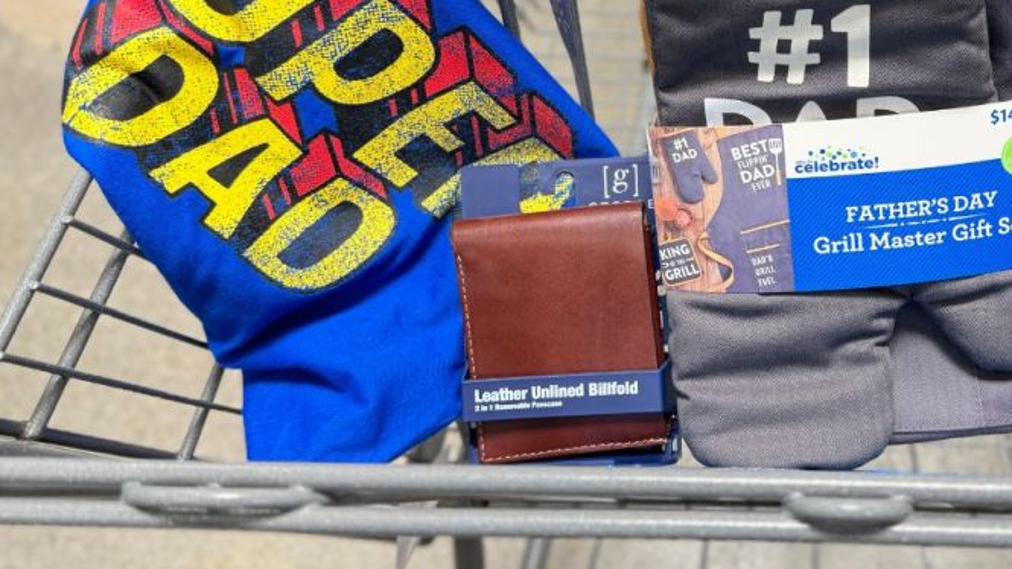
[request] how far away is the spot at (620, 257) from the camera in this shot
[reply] 70.4 centimetres
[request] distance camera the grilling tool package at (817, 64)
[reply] 67.9 centimetres
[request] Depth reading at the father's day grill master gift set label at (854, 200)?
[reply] 68.5 centimetres
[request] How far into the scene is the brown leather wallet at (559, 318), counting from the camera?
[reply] 70.4 centimetres
